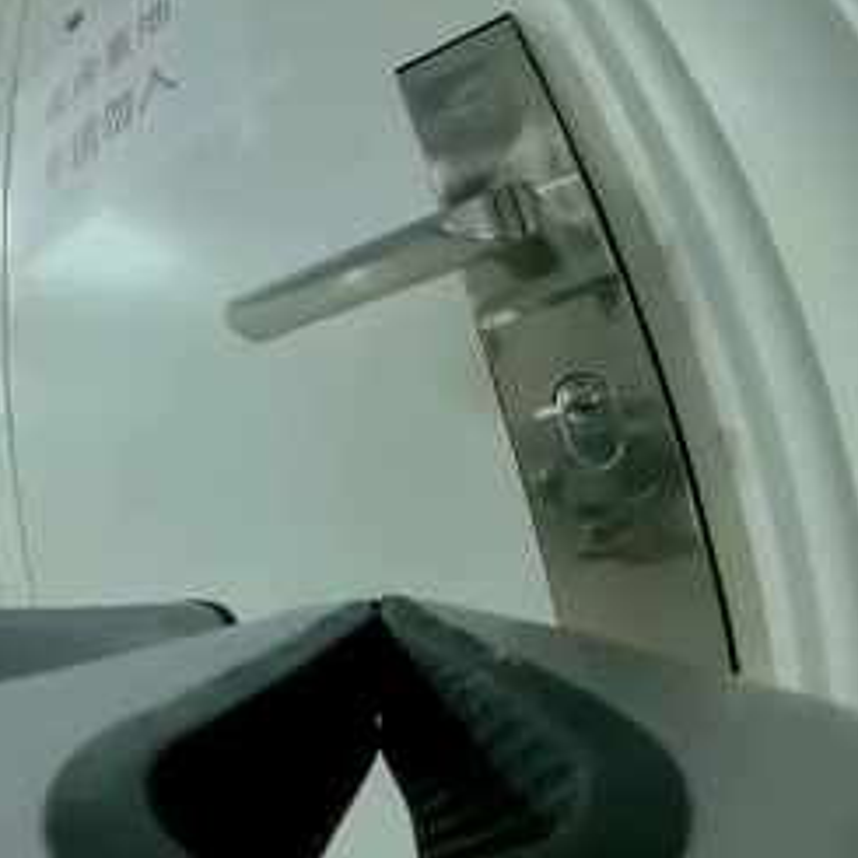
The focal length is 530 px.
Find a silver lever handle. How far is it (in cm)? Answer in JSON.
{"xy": [488, 222], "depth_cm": 17.8}
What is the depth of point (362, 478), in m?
0.261
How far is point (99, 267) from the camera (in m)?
0.383
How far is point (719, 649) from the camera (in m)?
0.170
